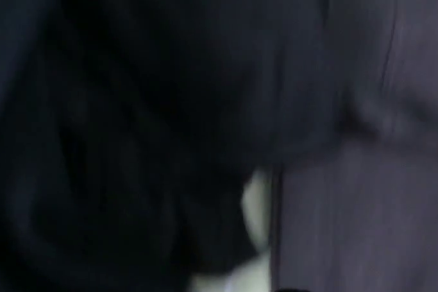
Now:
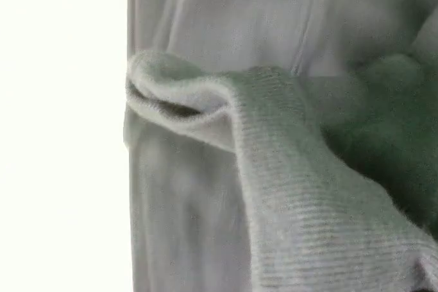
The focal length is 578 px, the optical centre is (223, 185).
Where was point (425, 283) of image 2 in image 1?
moved
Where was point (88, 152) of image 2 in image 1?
out of view
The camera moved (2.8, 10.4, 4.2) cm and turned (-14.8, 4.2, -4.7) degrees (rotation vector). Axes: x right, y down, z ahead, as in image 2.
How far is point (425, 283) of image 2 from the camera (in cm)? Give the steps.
Match in image 1: it moved, so can't triangulate
Depth ≈ 10.8 cm
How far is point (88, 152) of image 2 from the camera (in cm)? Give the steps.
Match in image 1: out of view, so can't triangulate
Depth ≈ 22.7 cm
